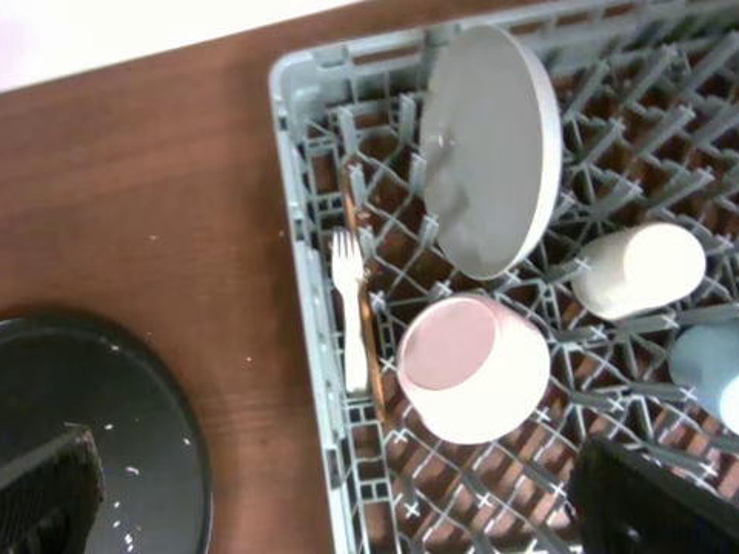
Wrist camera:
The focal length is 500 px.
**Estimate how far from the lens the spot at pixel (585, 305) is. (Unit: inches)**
Around 17.9 inches

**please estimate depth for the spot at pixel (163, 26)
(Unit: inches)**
Around 20.1 inches

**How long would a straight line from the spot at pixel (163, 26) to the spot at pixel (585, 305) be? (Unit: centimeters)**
Around 50.3 centimeters

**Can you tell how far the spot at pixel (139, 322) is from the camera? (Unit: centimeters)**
Around 49.9 centimeters

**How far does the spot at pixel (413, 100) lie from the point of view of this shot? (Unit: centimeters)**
Around 46.2 centimeters

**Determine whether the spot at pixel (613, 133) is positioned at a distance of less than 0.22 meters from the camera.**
No

